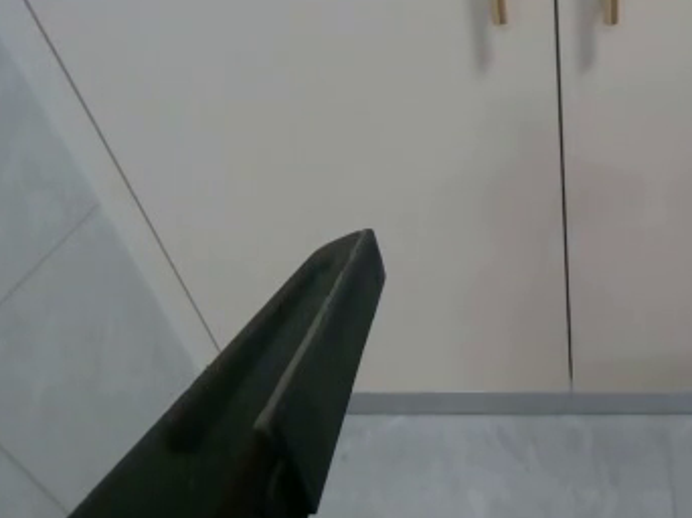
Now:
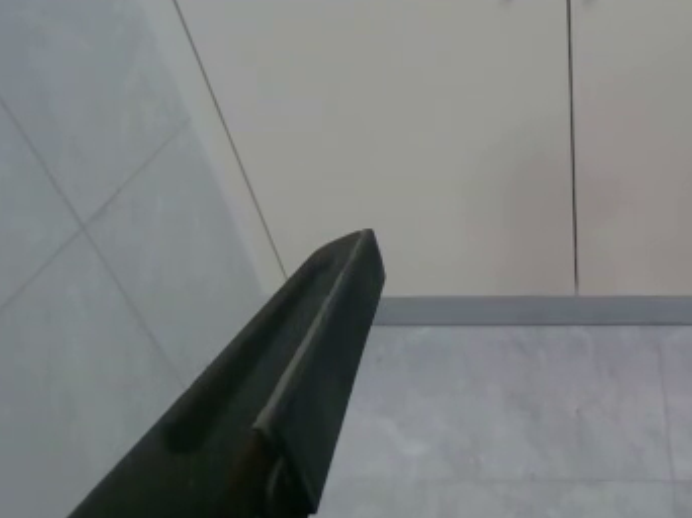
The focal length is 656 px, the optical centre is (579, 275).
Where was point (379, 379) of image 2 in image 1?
[343, 484]
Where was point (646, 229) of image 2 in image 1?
[653, 321]
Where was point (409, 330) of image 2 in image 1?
[380, 420]
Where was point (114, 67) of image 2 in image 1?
out of view
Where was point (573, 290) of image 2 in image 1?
[568, 386]
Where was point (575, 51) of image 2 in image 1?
[568, 128]
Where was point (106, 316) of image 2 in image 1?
out of view
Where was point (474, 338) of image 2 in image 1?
[455, 430]
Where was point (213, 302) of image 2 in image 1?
[135, 419]
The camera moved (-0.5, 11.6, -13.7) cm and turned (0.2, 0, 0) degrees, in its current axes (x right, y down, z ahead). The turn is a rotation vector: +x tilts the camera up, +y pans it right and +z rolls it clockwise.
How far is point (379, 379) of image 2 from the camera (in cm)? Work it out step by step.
In image 1: (343, 484)
Lens distortion: small
Corrected for the turn = (343, 484) rotated by (-0.2, 0, 0) degrees = (343, 487)
Disparity in y = 487 − 379 = 108 px
Pixels from centre = 487 − 275 = 212 px
Depth = (focal length × move down − pixels from centre × move ahead) ÷ disparity = (656 × 11.6 − 212 × (-13.7)) ÷ 108 = (7609.6 − (-2904.4)) ÷ 108 = 10514 ÷ 108 = 97.4 cm
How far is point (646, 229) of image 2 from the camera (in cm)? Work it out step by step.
In image 1: (653, 321)
Lens distortion: small
Corrected for the turn = (653, 321) rotated by (-0.2, 0, 0) degrees = (653, 323)
Disparity in y = 323 − 229 = 94 px
Pixels from centre = 323 − 275 = 48 px
Depth = (focal length × move down − pixels from centre × move ahead) ÷ disparity = (656 × 11.6 − 48 × (-13.7)) ÷ 94 = (7609.6 − (-657.6)) ÷ 94 = 8267.2 ÷ 94 = 87.9 cm
